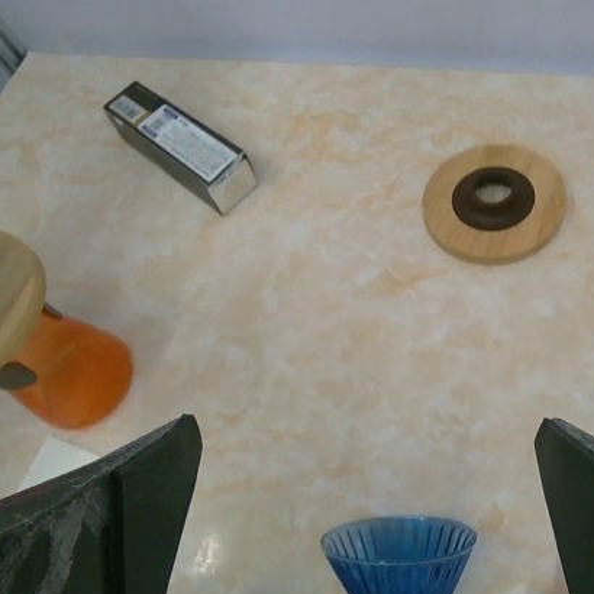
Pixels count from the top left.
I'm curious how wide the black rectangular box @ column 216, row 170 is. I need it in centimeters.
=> 5.6
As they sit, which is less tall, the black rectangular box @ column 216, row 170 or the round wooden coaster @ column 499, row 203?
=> round wooden coaster
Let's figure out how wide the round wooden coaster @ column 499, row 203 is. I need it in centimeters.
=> 11.8
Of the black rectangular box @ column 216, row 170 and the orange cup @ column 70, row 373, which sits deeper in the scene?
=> black rectangular box
